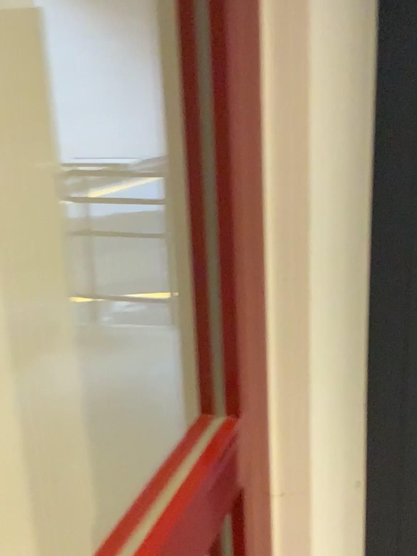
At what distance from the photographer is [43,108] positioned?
1.05 meters

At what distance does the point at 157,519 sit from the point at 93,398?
1.50ft

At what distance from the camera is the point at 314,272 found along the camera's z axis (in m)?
1.03

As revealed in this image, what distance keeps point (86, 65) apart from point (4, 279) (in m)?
0.42

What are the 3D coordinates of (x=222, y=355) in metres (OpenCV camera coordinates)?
(0.02, 0.09, 0.89)

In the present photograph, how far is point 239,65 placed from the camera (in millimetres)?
827

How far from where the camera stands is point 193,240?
87cm

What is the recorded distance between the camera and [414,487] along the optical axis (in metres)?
1.50

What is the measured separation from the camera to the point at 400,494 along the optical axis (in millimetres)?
1526

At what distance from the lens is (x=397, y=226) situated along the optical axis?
1378mm

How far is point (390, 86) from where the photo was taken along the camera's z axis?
1.32 m

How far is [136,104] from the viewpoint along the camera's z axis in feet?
3.25

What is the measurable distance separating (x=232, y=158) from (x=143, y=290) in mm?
306

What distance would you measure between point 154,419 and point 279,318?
0.87 ft

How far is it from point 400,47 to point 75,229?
64 centimetres

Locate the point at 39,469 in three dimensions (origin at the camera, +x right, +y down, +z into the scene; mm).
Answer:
(-304, 345, 1356)

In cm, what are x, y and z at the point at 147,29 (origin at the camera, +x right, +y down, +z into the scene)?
(-8, -31, 96)
